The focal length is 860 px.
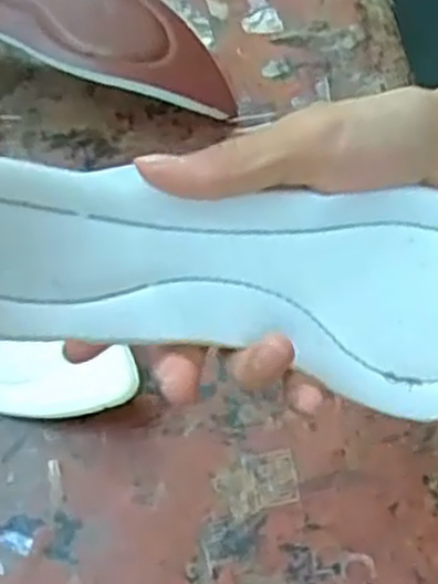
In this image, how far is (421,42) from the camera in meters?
1.528

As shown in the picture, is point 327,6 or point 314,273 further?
point 327,6

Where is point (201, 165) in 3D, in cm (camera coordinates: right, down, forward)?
(-0.5, -4.0, 27.4)

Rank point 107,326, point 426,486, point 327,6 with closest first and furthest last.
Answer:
point 107,326 < point 426,486 < point 327,6

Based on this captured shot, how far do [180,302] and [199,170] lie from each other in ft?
0.144

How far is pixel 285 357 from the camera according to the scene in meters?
0.274

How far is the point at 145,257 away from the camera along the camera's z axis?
0.937 feet

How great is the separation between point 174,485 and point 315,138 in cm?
20.2

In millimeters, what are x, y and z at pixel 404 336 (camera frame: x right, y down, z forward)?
(66, 16, 302)

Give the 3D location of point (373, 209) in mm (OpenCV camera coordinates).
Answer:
(53, -28, 289)

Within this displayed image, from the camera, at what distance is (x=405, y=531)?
384 mm

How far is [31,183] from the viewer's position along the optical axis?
26.7 cm

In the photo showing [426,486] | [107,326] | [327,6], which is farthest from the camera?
[327,6]

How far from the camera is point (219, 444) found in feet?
1.375

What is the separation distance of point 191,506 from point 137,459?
36 millimetres

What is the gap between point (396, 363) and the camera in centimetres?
30.5

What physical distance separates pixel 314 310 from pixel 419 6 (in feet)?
4.413

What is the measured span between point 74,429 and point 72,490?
3.0cm

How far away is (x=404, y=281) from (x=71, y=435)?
0.670 feet

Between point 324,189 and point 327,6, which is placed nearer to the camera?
point 324,189

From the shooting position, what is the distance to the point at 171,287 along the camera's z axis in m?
0.288

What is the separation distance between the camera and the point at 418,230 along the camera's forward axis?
29.2 cm

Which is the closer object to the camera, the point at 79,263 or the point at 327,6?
the point at 79,263
